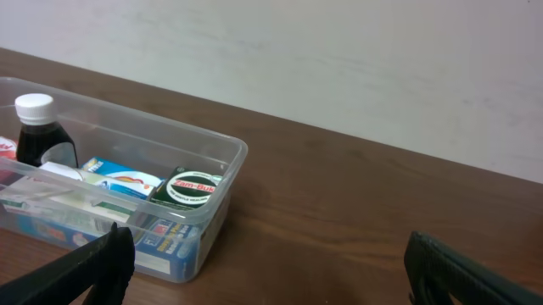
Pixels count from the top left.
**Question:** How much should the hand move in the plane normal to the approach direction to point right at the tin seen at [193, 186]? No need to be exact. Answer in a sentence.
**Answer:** Aligning the claw with the tin seen at [193, 186] in the end effector's frame takes 8cm left and 9cm down.

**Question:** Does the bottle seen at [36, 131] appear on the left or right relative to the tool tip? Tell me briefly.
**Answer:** Left, as far as I can tell.

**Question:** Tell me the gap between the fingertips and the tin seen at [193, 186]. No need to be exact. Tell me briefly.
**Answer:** 22cm away.

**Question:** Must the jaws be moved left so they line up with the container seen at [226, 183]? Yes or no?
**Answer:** yes

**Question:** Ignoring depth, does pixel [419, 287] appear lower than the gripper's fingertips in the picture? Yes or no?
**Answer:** Yes.

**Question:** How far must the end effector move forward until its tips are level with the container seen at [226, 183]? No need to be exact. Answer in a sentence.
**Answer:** That'd be 15cm.

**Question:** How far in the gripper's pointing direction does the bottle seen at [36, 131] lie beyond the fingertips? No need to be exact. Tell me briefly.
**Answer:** About 19cm.

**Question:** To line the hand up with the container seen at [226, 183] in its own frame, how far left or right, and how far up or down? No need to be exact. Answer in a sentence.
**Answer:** Move the gripper 4cm left and 6cm down.

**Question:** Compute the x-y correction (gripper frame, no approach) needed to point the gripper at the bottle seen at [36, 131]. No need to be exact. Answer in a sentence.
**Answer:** It's 24cm left and 3cm down in the gripper's frame.

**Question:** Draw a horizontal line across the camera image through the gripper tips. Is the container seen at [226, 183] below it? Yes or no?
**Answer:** No.

